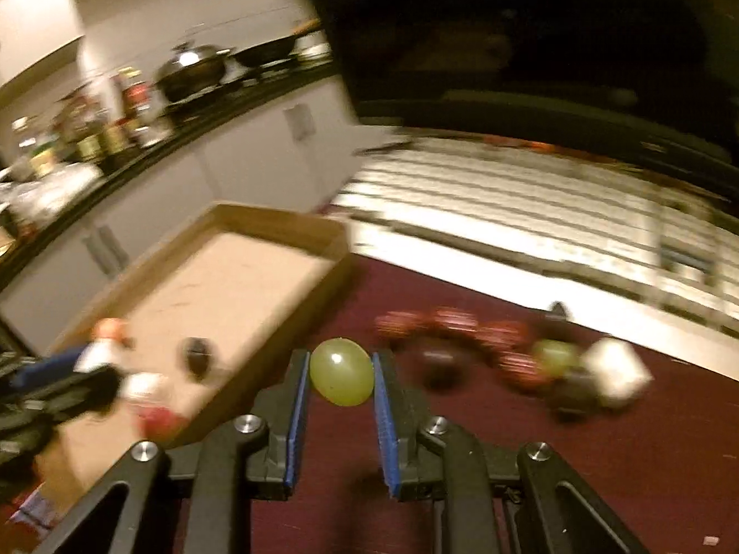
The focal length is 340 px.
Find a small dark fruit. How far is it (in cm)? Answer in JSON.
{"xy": [197, 354], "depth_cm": 22.0}
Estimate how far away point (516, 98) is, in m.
0.26
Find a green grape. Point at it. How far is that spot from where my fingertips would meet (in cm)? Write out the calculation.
Where the fingertips would meet: at (341, 369), depth ≈ 12.9 cm
Green grape: at (341, 373), depth ≈ 11.3 cm
Ahead = object depth - fingertip depth = 11.3 - 12.9 = -1.6 cm
Right of the fingertips ≈ 0.0 cm
Down from the fingertips ≈ -0.3 cm
Straight-line distance = sqrt(ahead^2 + right^2 + down^2) = sqrt((-1.6)^2 + 0.0^2 + (-0.3)^2) = 1.6 cm
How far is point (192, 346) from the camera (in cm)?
22.3
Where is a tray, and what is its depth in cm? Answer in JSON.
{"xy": [276, 221], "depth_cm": 31.9}
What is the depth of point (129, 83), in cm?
82.8
